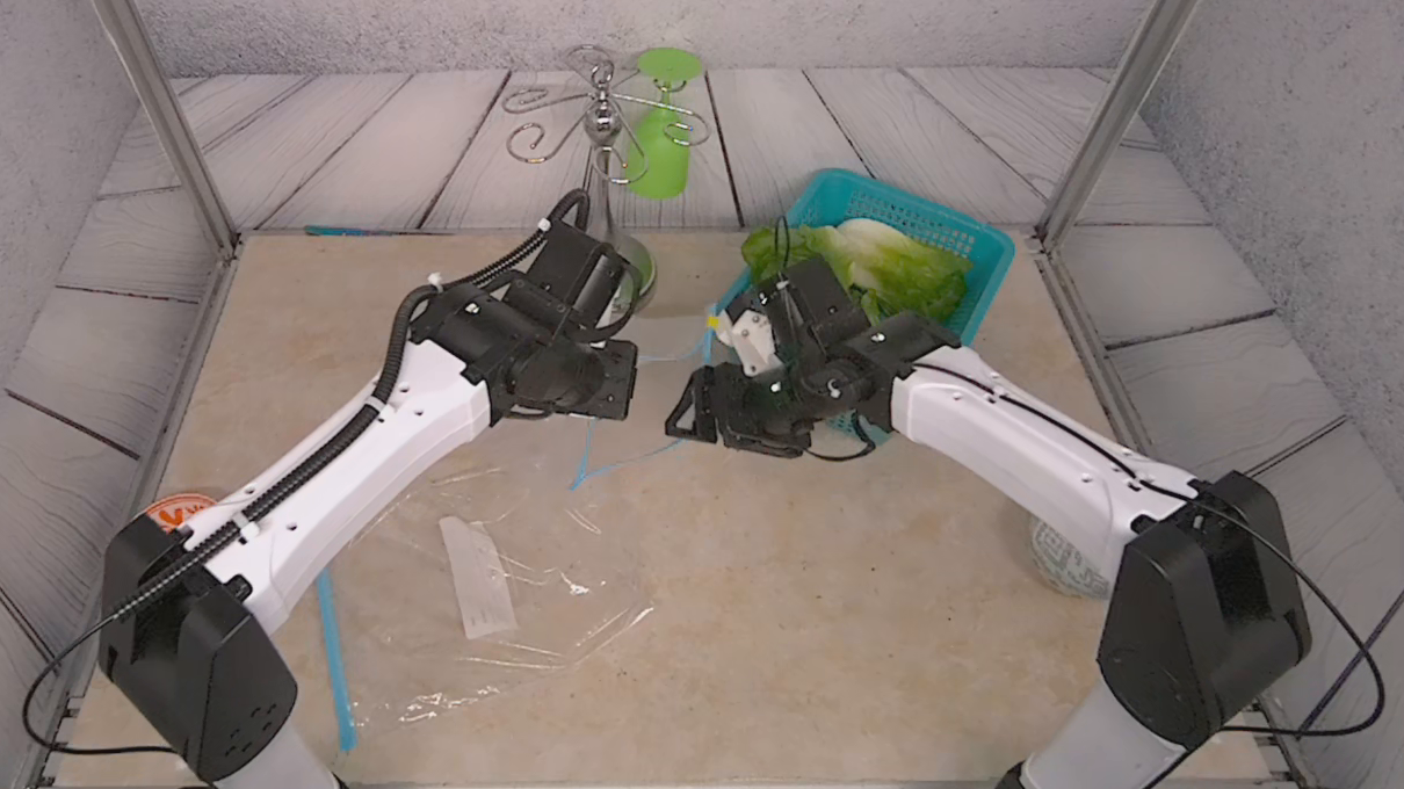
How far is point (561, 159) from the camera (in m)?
0.93
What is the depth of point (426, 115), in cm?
112.6
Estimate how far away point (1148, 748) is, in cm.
52.1
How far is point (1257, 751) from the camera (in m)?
0.80
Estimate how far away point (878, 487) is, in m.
0.98
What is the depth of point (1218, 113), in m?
0.95
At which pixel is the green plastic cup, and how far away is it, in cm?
(658, 150), 108.3 cm
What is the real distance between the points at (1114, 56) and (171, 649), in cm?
115.0
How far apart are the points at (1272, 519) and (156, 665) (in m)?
0.60
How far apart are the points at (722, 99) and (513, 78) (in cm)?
26.6
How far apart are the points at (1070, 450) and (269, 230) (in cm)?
108.3
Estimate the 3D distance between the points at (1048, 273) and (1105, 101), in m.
0.24
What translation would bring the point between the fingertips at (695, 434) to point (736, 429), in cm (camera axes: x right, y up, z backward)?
2.2, 2.0, 10.6
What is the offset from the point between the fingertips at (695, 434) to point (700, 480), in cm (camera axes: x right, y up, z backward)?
2.0, -7.2, -12.9
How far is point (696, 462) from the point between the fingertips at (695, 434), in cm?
16.1
